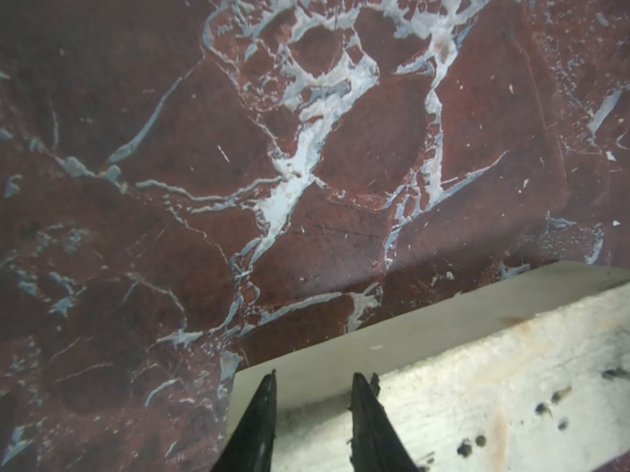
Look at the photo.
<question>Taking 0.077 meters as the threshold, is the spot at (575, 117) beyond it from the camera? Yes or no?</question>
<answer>Yes.</answer>
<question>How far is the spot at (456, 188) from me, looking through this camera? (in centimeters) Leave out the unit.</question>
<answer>14.8</answer>
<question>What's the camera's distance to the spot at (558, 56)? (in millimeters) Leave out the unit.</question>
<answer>155</answer>
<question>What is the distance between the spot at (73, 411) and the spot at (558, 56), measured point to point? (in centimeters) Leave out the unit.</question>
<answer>30.6</answer>
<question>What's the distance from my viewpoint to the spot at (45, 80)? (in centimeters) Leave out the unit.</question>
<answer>10.7</answer>
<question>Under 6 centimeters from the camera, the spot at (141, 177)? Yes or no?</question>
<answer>No.</answer>
